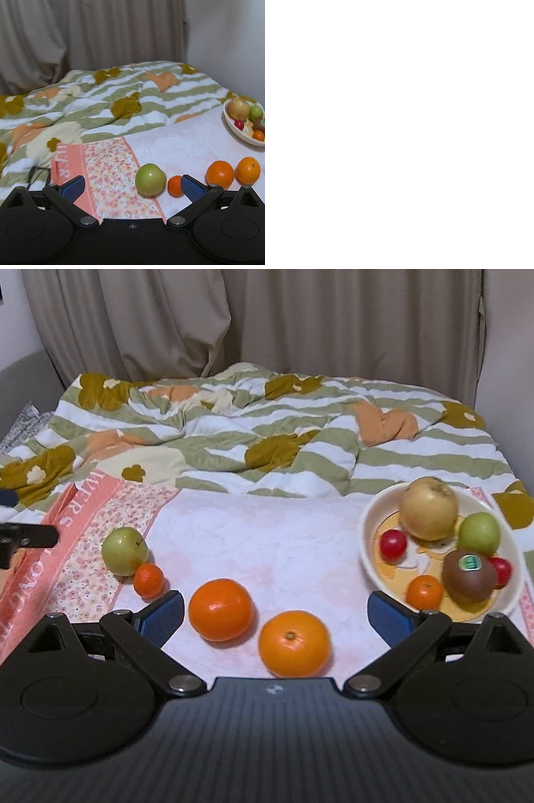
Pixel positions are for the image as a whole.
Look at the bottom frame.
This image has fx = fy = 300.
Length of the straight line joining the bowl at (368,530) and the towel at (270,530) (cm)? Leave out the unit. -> 11.3
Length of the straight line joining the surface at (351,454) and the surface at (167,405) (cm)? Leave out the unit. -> 66.6
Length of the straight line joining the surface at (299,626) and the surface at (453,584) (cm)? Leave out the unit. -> 15.6
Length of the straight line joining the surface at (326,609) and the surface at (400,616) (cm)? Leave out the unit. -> 18.8
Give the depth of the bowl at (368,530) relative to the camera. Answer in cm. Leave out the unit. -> 31.7
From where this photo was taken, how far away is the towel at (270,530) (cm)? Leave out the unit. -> 35.8
